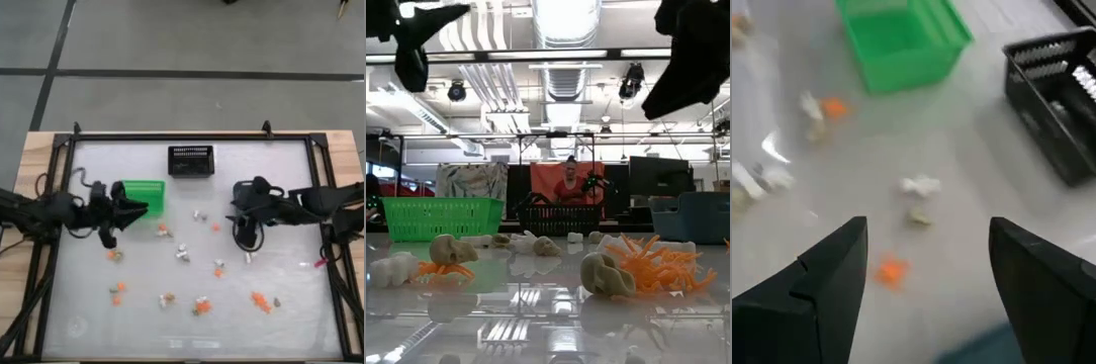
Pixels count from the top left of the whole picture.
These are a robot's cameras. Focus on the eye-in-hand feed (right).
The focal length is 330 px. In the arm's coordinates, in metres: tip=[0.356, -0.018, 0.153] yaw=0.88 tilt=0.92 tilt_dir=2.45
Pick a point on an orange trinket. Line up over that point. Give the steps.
Orange trinket: pixel (891, 272)
Going straight down, the gripper lands at: (918, 318)
Offset right in the picture ≈ -0.021 m
Offset up in the picture ≈ 0.033 m
Picture right, in the arm's axes = (cos(yaw), sin(yaw)) = (cos(0.88), sin(0.88)) = (0.637, 0.771)
Picture up, in the arm's axes = (-sin(yaw), cos(yaw)) = (-0.771, 0.637)
Move = offset right × picture right + offset up × picture up = -0.021 × (0.637, 0.771) + 0.033 × (-0.771, 0.637) = (-0.039, 0.005) m
Goal = tip + move = (0.356, -0.018) + (-0.039, 0.005) = (0.317, -0.013) m
Distance to move = √((-0.039)² + 0.005²) = 0.039 m
Lined up before moving (within 0.02 m)? 0.039 ≥ 0.02, so no
